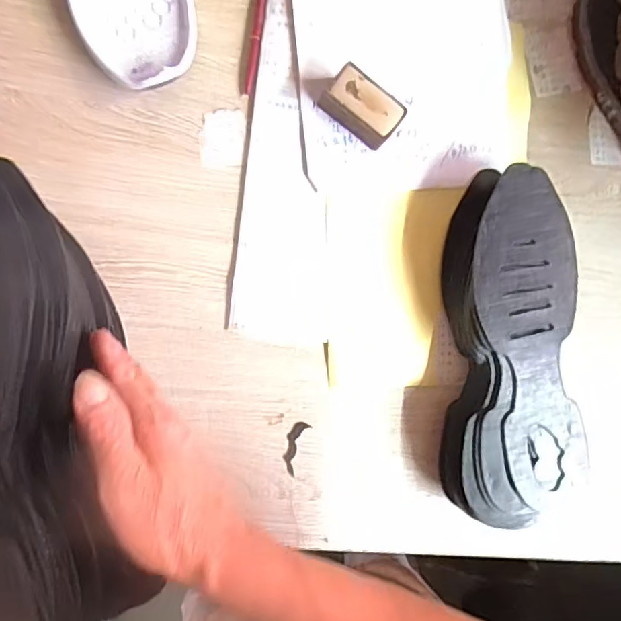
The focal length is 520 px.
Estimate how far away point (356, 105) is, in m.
0.433
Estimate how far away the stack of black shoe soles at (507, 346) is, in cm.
45.8
